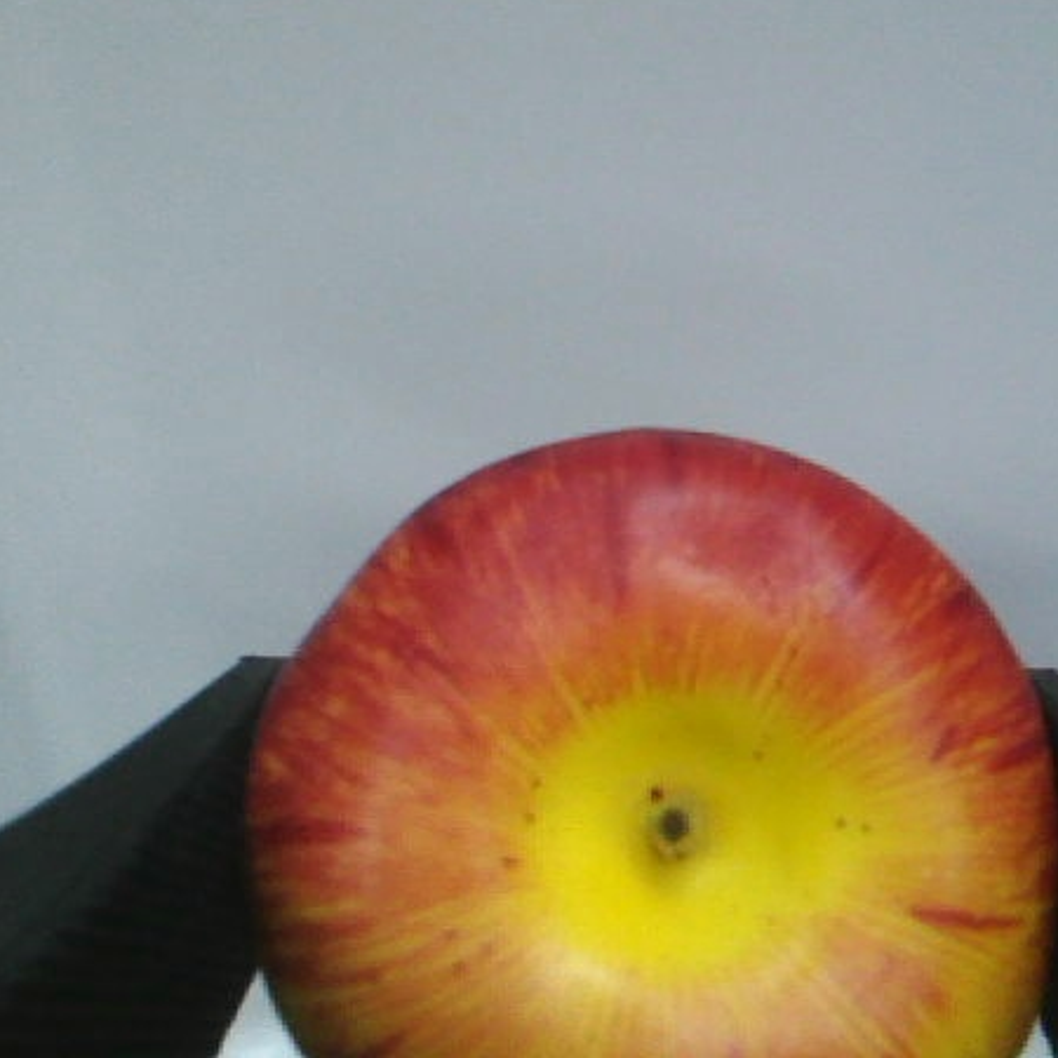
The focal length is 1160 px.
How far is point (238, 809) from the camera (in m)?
0.098
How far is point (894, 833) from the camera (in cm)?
8.2
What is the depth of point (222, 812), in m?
0.096
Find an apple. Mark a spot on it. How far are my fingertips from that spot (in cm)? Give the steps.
Where the fingertips would meet: pixel (655, 746), depth ≈ 12.0 cm
Apple: pixel (657, 751), depth ≈ 9.1 cm
Ahead = object depth - fingertip depth = 9.1 - 12.0 = -2.9 cm
Right of the fingertips ≈ 0.0 cm
Down from the fingertips ≈ -0.7 cm
Straight-line distance = √(ahead² + right² + down²) = √((-2.9)² + 0.0² + (-0.7)²) = 3.0 cm
